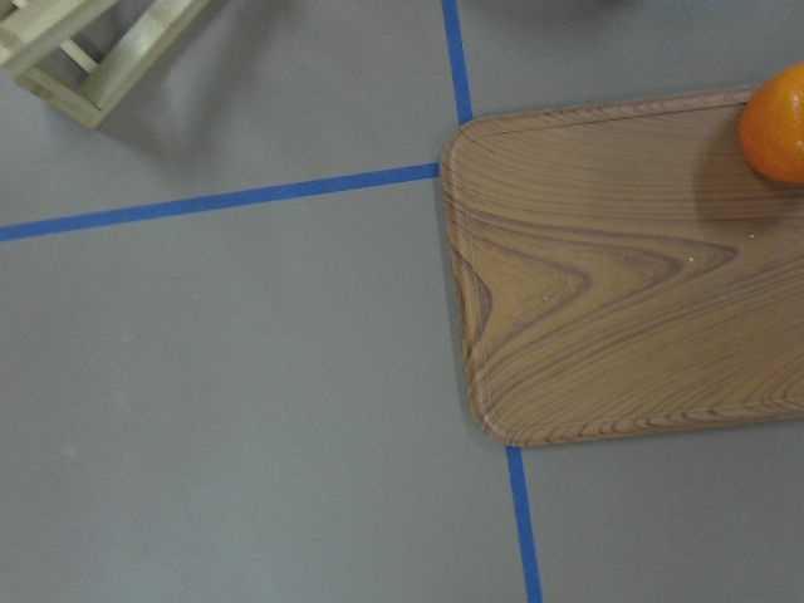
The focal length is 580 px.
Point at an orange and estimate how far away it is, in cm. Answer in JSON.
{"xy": [776, 122], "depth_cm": 33.7}
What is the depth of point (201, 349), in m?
0.400
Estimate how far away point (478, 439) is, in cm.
39.1
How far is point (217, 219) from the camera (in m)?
0.400
